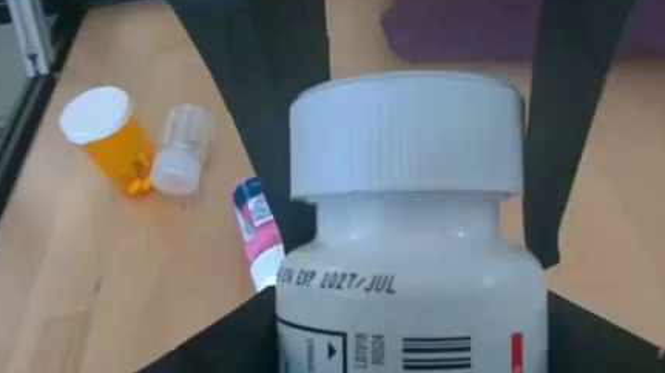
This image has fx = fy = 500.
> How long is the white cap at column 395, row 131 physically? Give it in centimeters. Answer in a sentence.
I'd put the white cap at column 395, row 131 at 4.1 cm.
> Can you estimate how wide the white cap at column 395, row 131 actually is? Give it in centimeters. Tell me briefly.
1.9 cm, roughly.
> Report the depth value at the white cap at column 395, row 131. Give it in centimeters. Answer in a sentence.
The white cap at column 395, row 131 sits about 7.8 cm away.
